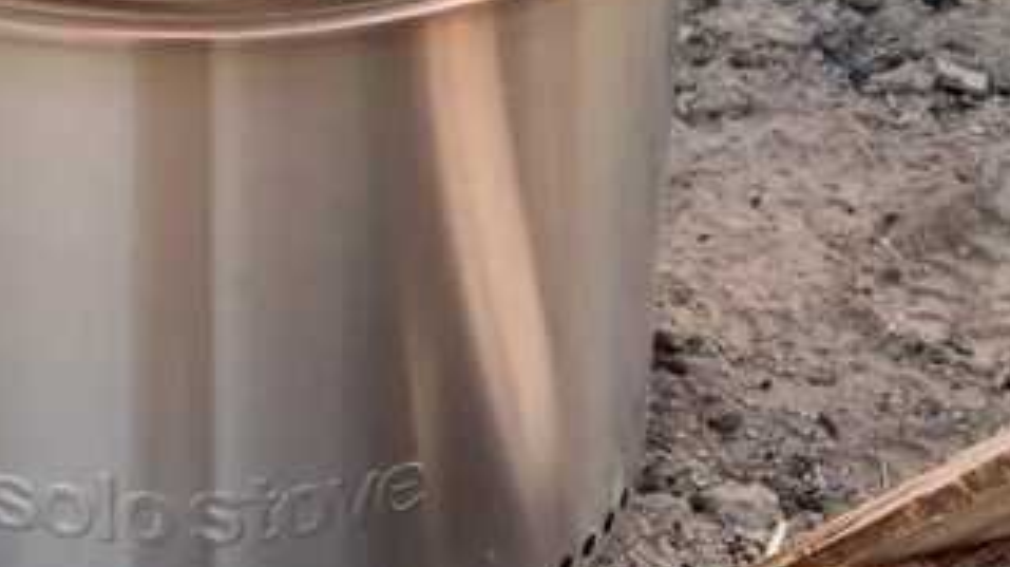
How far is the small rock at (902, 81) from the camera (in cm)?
255.1
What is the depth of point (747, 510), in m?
1.924
